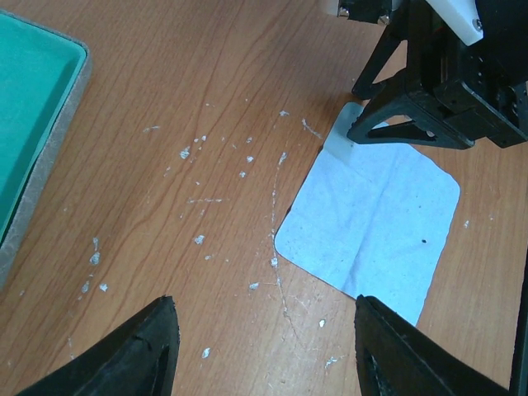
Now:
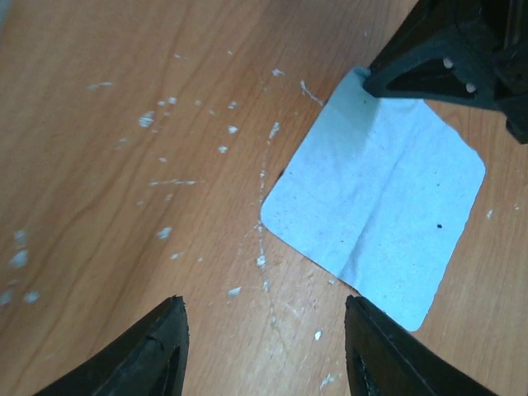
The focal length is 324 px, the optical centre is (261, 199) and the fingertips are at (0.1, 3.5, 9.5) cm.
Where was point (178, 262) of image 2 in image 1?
[210, 262]
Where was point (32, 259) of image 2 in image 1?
[104, 259]
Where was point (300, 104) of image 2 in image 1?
[302, 137]
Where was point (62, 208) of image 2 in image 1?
[124, 221]
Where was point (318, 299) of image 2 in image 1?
[321, 293]
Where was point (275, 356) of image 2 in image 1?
[287, 339]
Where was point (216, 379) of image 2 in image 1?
[240, 356]
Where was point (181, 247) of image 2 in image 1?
[212, 250]
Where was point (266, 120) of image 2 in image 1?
[276, 151]
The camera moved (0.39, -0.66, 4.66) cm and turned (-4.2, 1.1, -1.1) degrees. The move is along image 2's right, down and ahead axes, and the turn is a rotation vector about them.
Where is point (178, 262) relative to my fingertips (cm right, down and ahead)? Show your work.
Match in image 1: (210, 262)
Lens distortion: small
With the camera's turn undone = (210, 262) rotated by (4.2, -1.1, 1.1) degrees = (203, 237)
Disparity in x = 203 - 178 = 25 px
Pixels from centre = 203 - 261 = -58 px
Depth = (focal length · move right - pixels from centre · move ahead) / disparity = (324 · 0.39 - (-58) · 4.66) / 25 = (126.36 - (-270.28)) / 25 = 396.64 / 25 = 15.9 cm
Right of the camera = (x - centre x) · depth / focal length = (178 - 261) · 15.9 / 324 = -4.1 cm
Down from the camera = (y - centre y) · depth / focal length = (262 - 199) · 15.9 / 324 = 3.1 cm
From the fingertips = (right, down, depth) - fingertips = (-4.1, 3.1, 15.9) - (0.1, 3.5, 9.5) = (-4.2, -0.4, 6.4) cm
Between the fingers? no
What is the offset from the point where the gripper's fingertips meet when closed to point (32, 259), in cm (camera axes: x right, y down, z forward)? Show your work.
Match in image 1: (104, 259)
Lens distortion: small
With the camera's turn undone = (104, 259) rotated by (4.2, -1.1, 1.1) degrees = (97, 232)
Disparity in x = 97 - 32 = 65 px
Pixels from centre = 97 - 261 = -164 px
Depth = (focal length · move right - pixels from centre · move ahead) / disparity = (324 · 0.39 - (-164) · 4.66) / 65 = (126.36 - (-764.24)) / 65 = 890.6 / 65 = 13.7 cm
Right of the camera = (x - centre x) · depth / focal length = (32 - 261) · 13.7 / 324 = -9.7 cm
Down from the camera = (y - centre y) · depth / focal length = (259 - 199) · 13.7 / 324 = 2.5 cm
From the fingertips = (right, down, depth) - fingertips = (-9.7, 2.5, 13.7) - (0.1, 3.5, 9.5) = (-9.8, -1.0, 4.2) cm
Between the fingers? no
